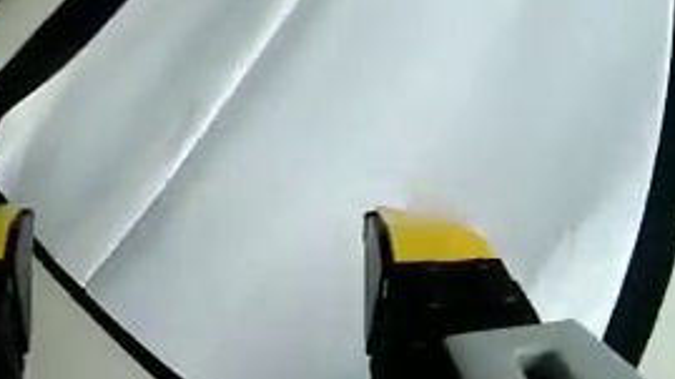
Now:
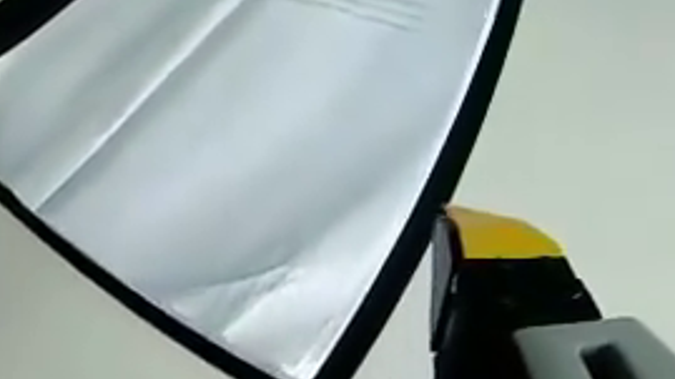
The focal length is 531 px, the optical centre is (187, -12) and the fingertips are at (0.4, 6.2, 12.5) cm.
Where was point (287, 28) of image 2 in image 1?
out of view
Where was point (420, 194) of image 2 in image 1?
[660, 138]
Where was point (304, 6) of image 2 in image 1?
out of view
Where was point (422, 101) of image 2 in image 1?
[624, 21]
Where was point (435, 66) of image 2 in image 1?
out of view
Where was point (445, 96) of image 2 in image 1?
[651, 8]
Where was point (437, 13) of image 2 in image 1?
out of view
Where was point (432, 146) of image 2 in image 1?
[658, 75]
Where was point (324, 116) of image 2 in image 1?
[492, 70]
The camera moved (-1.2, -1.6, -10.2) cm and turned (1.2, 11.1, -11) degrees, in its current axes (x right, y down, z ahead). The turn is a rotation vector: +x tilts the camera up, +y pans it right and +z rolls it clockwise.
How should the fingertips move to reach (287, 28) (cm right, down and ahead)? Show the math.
In image 1: out of view, so can't triangulate
Depth by eye: about 36.0 cm
Right of the camera = (x - centre x) * depth / focal length = (287 - 187) * 36.0 / 531 = 6.8 cm
Down from the camera = (y - centre y) * depth / focal length = (28 - (-12)) * 36.0 / 531 = 2.7 cm
Offset = (right, down, depth) - fingertips = (6.8, 2.7, 36.0) - (0.4, 6.2, 12.5) = (6.4, -3.5, 23.5) cm
Would the fingertips close on that exact spot? no
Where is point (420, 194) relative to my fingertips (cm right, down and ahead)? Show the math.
In image 1: (660, 138)
Lens distortion: too large to triangulate
Depth by eye: about 22.7 cm
Right of the camera: about 11.3 cm
Down from the camera: about 10.1 cm
Offset = (right, down, depth) - fingertips = (11.3, 10.1, 22.7) - (0.4, 6.2, 12.5) = (10.9, 3.9, 10.2) cm
Would the fingertips close on that exact spot? no
